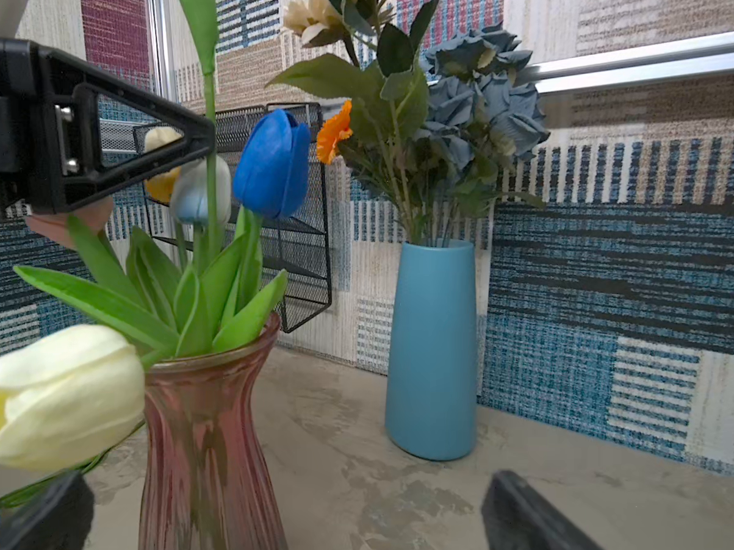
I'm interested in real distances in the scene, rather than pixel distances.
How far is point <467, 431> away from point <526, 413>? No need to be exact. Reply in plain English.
Somewhere around 18cm.

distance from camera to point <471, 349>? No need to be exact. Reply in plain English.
45cm from the camera.

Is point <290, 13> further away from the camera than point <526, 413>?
No.

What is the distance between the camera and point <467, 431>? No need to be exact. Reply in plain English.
Around 47cm.

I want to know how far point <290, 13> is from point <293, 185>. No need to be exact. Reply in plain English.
I'd say 21cm.

